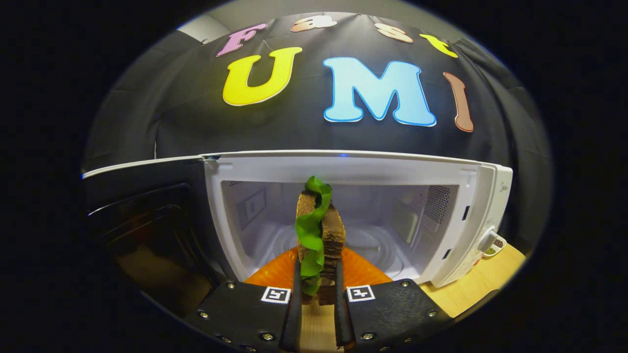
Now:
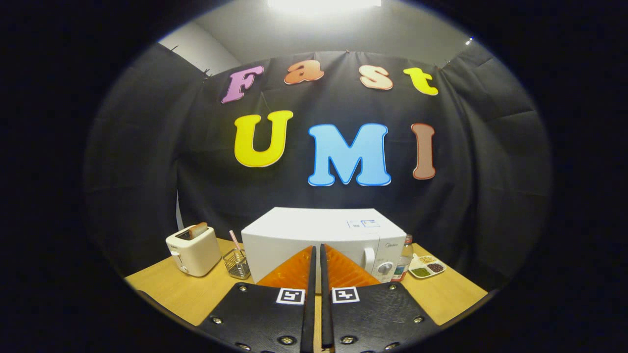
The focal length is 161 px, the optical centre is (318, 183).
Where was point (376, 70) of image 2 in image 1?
[393, 28]
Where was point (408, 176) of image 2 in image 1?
[450, 124]
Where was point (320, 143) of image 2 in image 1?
[339, 73]
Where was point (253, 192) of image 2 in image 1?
[242, 141]
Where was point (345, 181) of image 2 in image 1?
[378, 116]
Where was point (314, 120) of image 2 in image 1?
[329, 55]
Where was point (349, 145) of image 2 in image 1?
[378, 76]
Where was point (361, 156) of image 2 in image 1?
[396, 89]
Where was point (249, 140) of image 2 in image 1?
[243, 78]
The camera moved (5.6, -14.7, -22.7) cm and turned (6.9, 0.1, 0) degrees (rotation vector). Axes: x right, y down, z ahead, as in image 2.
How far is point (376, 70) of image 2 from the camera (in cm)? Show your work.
Same point in image 1: (393, 28)
Lens distortion: too large to triangulate
Estimated depth ≈ 65.2 cm
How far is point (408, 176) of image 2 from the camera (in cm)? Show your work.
Same point in image 1: (450, 124)
Lens distortion: too large to triangulate
Estimated depth ≈ 61.7 cm
